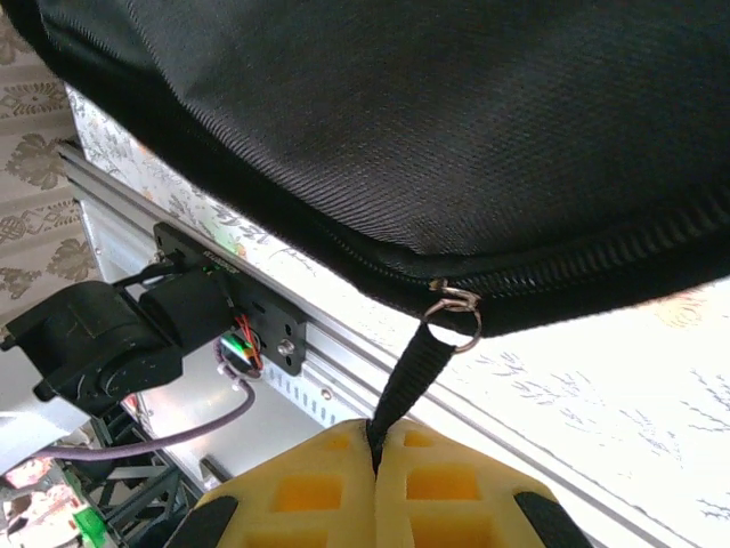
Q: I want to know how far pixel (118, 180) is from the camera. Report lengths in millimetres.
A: around 460 millimetres
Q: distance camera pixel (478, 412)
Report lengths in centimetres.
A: around 26.9 centimetres
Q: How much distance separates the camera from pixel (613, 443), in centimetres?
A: around 21.9 centimetres
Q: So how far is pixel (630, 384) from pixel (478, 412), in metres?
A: around 0.093 metres
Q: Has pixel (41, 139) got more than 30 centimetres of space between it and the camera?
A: yes
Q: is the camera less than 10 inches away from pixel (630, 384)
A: yes
